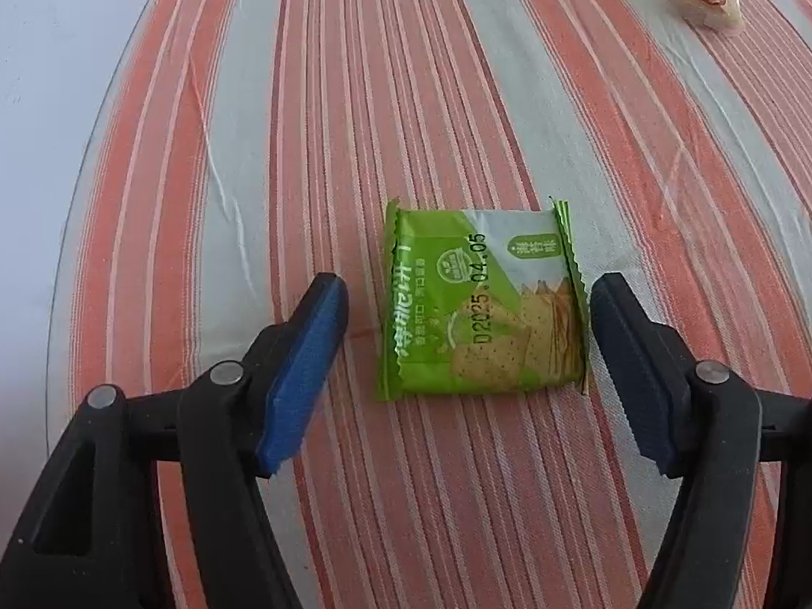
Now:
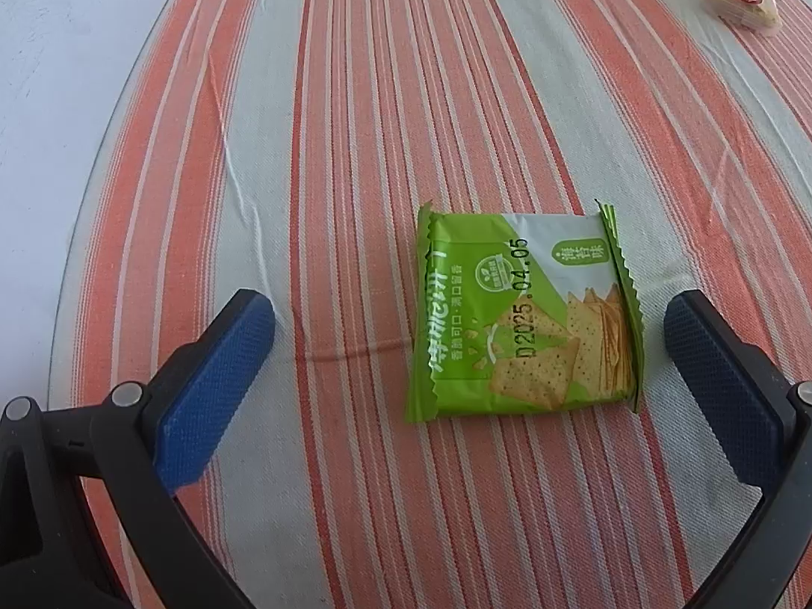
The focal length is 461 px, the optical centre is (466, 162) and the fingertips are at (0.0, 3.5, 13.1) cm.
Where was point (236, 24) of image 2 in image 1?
[215, 24]
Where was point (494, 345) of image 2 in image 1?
[454, 331]
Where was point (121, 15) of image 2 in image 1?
[105, 17]
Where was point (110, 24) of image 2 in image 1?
[94, 26]
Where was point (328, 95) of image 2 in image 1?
[303, 96]
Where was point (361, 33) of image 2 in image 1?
[334, 34]
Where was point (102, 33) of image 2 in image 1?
[85, 36]
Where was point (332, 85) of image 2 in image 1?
[307, 86]
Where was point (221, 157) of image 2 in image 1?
[203, 157]
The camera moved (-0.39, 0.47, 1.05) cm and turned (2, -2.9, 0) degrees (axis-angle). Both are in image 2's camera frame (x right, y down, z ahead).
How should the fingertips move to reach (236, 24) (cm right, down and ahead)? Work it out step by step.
Match in image 1: (215, 24)
Lens distortion: too large to triangulate
Estimated depth ≈ 18.5 cm
Right of the camera ≈ -10.5 cm
Down from the camera ≈ -6.3 cm
From the fingertips = (right, down, depth) - fingertips = (-10.5, -6.3, 18.5) - (0.0, 3.5, 13.1) = (-10.5, -9.8, 5.4) cm
Would the fingertips close on that exact spot? no
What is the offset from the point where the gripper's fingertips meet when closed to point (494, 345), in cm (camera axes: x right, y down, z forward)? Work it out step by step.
Match in image 1: (454, 331)
Lens distortion: too large to triangulate
Estimated depth ≈ 9.6 cm
Right of the camera ≈ 0.6 cm
Down from the camera ≈ 4.0 cm
From the fingertips = (right, down, depth) - fingertips = (0.6, 4.0, 9.6) - (0.0, 3.5, 13.1) = (0.6, 0.5, -3.5) cm
Would the fingertips close on that exact spot? maybe
